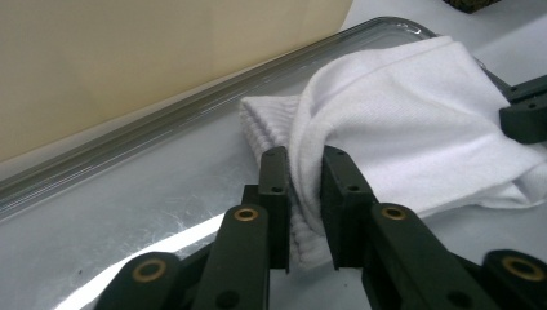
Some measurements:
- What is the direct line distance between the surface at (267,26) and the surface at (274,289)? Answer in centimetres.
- About 12.5 cm.
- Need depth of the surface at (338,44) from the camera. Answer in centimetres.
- About 18.8 cm.
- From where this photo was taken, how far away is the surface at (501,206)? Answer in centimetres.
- About 13.4 cm.
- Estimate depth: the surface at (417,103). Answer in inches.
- About 4.4 in.
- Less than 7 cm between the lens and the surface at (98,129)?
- No.
